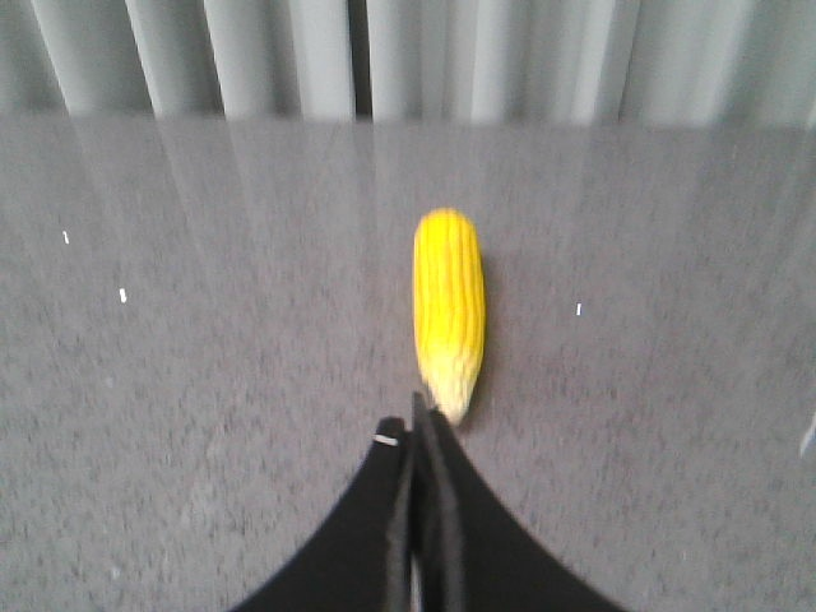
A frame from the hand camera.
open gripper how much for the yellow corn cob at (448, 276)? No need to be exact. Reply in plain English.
The yellow corn cob at (448, 276): about 4 centimetres.
